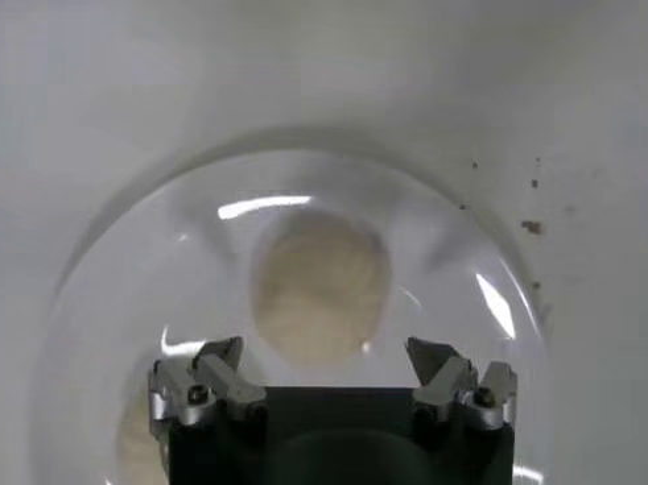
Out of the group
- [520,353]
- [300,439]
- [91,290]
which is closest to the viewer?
[300,439]

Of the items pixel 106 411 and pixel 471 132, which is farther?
pixel 471 132

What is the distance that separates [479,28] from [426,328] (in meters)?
0.201

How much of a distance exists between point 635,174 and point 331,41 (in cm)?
22.3

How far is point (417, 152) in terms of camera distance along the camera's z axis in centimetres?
28.6

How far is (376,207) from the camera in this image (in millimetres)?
272

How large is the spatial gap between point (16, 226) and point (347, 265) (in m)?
0.211

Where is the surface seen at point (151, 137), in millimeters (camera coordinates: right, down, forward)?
(-110, -67, 270)

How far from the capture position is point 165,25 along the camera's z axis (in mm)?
272

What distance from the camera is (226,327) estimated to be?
271mm

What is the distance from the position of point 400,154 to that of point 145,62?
6.86 inches

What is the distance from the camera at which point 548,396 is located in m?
0.285

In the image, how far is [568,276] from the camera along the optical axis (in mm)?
295

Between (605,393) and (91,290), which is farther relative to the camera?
(605,393)

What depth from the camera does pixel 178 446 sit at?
0.133 metres

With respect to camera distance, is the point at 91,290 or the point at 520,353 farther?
the point at 520,353

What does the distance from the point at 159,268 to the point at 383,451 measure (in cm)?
18.3

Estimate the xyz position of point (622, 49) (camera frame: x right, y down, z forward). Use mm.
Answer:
(200, -130, 298)

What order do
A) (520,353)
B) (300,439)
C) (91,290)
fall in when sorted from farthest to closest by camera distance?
1. (520,353)
2. (91,290)
3. (300,439)

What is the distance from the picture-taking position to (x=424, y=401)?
0.152 meters

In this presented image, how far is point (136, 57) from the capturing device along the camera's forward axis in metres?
0.270

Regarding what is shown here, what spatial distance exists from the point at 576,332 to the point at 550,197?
93mm

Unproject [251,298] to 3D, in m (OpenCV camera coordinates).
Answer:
(-0.046, 0.035, 0.272)
